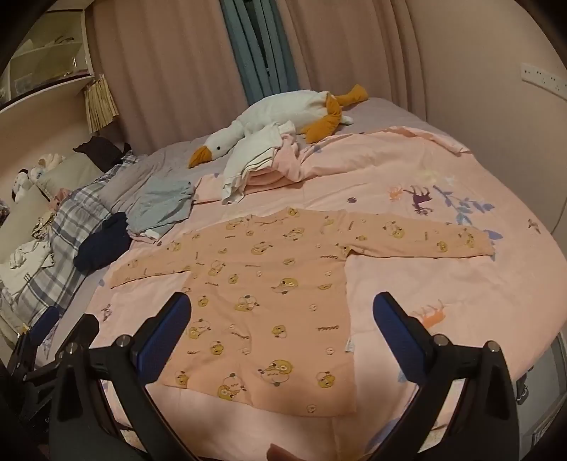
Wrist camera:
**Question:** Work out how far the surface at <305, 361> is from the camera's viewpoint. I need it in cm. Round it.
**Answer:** Around 29 cm

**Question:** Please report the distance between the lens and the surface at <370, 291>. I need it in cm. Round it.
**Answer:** Around 34 cm

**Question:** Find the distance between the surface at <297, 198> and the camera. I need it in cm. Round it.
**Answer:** Around 62 cm

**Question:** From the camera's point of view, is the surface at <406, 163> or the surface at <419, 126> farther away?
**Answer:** The surface at <419, 126>

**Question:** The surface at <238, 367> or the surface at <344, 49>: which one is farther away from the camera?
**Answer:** The surface at <344, 49>

